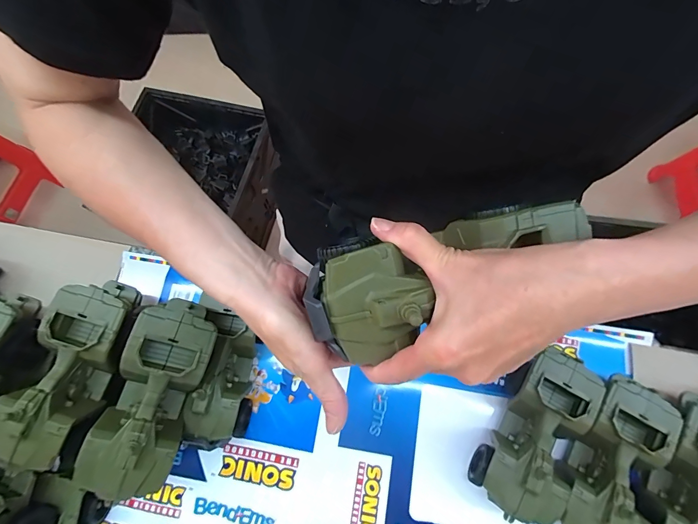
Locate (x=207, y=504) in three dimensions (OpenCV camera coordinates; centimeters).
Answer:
(-17.1, 29.2, 42.5)

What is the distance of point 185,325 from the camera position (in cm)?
36.7

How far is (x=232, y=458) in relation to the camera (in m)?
0.441

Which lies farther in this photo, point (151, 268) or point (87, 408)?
point (151, 268)

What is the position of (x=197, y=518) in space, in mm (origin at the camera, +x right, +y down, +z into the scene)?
(-181, 307, 420)

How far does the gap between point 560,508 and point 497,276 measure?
330 millimetres

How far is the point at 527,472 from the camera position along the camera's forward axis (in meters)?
0.362

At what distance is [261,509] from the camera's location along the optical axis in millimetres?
420

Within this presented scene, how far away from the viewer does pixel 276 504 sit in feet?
1.378

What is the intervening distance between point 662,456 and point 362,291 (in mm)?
398

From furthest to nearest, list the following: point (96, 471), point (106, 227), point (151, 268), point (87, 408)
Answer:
point (106, 227)
point (151, 268)
point (87, 408)
point (96, 471)

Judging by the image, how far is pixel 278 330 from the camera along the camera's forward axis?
23.0 cm

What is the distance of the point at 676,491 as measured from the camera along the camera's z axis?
15.04 inches

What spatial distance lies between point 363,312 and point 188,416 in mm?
288

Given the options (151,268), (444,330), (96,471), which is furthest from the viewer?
(151,268)

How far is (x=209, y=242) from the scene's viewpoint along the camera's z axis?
246 millimetres

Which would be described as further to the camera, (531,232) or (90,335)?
(90,335)

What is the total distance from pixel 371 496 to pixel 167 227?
38.6 centimetres

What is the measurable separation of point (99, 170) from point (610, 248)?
0.313 meters

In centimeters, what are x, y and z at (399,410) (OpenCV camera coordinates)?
(6.4, 19.0, 44.9)

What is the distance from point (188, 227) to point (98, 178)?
0.068 meters

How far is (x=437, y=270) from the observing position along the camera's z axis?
0.207 meters
